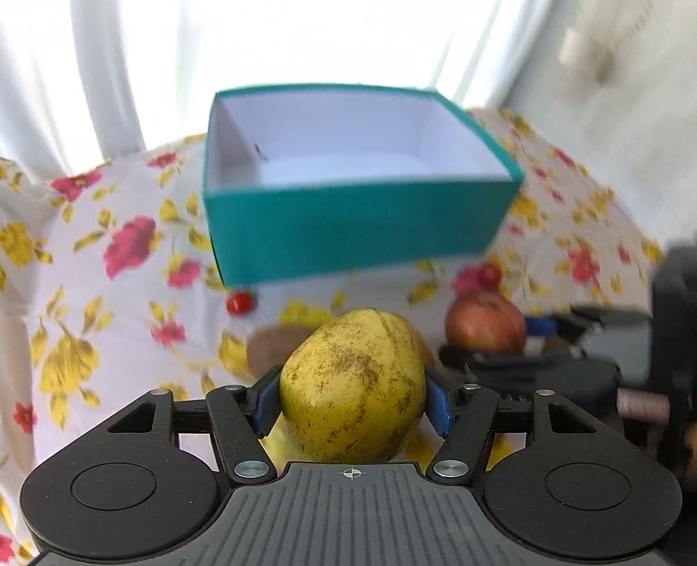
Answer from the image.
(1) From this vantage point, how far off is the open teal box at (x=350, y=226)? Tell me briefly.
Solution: The open teal box at (x=350, y=226) appears at a camera distance of 26.7 cm.
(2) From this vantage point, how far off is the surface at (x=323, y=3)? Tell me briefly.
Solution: The surface at (x=323, y=3) appears at a camera distance of 36.2 cm.
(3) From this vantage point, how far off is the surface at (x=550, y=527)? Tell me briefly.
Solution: The surface at (x=550, y=527) appears at a camera distance of 3.8 cm.
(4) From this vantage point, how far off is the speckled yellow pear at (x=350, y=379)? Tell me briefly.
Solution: The speckled yellow pear at (x=350, y=379) appears at a camera distance of 11.2 cm.
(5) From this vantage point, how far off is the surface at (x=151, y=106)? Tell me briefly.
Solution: The surface at (x=151, y=106) appears at a camera distance of 37.2 cm.
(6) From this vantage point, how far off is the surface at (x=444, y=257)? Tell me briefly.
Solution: The surface at (x=444, y=257) appears at a camera distance of 34.8 cm.
